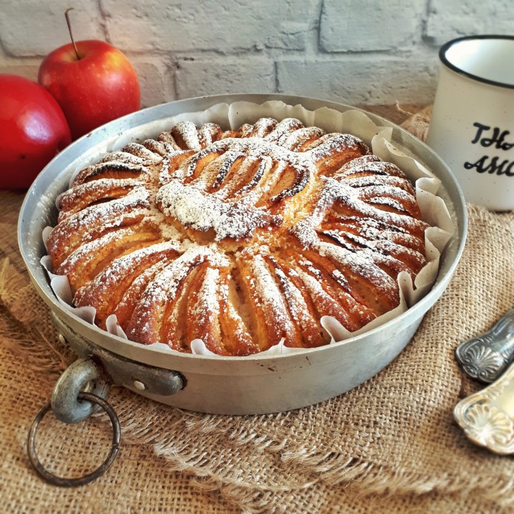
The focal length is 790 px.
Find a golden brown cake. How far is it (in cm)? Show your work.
Location: (237, 236)
Edge pixels: (47, 245), (425, 227)
Span in the image = √((425 − 47)² + (245 − 227)²) = 378 px
True span ≈ 21.9 cm
Distance = focal length × true span / span in the image = 790 × 21.9 / 378 = 45.8 cm
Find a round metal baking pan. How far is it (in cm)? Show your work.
Location: (236, 372)
Edge pixels: (24, 260), (417, 327)
Span in the image = √((417 − 24)² + (327 − 260)²) = 399 px
True span ≈ 21.6 cm
Distance = focal length × true span / span in the image = 790 × 21.6 / 399 = 42.8 cm
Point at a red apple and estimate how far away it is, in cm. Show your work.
Location: (90, 84)
Edge pixels: (43, 61), (138, 108)
Span in the image = √((138 − 43)² + (108 − 61)²) = 106 px
True span ≈ 7.9 cm
Distance = focal length × true span / span in the image = 790 × 7.9 / 106 = 58.9 cm
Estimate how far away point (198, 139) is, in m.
0.539
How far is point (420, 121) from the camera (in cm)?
62.0
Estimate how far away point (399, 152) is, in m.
0.523
